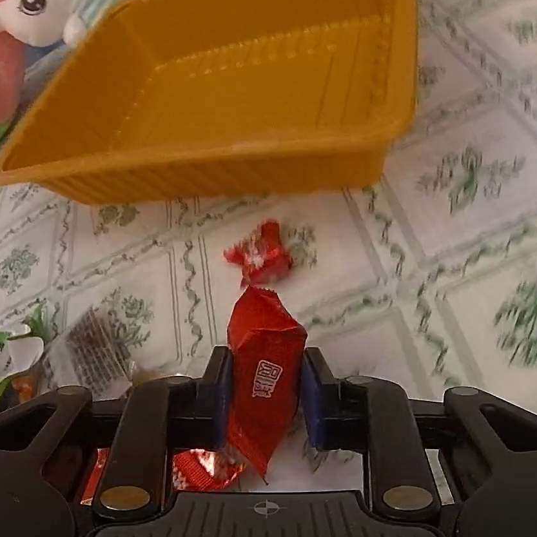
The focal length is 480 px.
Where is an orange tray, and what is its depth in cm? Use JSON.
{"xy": [268, 72], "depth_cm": 33.2}
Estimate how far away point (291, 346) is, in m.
0.132
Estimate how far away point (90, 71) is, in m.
0.355
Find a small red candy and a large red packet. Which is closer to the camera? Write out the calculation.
Small red candy: at (261, 255), depth ≈ 21.8 cm
Large red packet: at (265, 337), depth ≈ 13.2 cm
Depths: 13.2 < 21.8
Closer: large red packet
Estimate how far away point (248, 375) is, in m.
0.131
